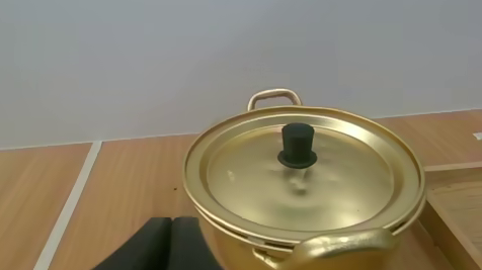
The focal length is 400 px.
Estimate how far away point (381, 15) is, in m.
0.436
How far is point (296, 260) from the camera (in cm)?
20.5
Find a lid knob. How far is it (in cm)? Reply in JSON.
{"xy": [297, 156], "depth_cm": 27.4}
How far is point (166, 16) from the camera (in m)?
0.430
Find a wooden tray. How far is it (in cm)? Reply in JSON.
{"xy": [477, 216], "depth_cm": 31.4}
